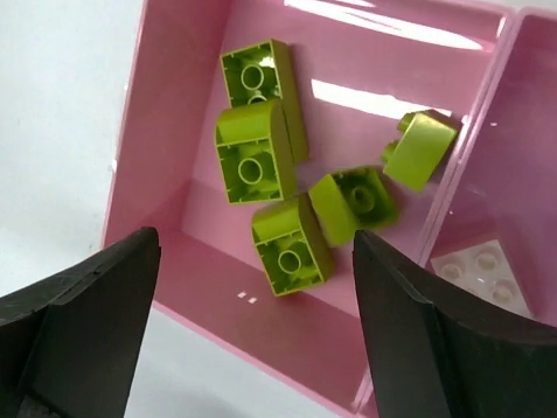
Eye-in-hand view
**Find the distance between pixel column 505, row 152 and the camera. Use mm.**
212 millimetres

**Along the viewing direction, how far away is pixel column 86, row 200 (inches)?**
13.1 inches

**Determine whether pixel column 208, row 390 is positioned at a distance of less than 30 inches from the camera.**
Yes

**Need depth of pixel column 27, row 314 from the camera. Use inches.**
3.0 inches

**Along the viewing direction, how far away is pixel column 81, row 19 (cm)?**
30.4 centimetres

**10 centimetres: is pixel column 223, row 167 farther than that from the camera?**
Yes

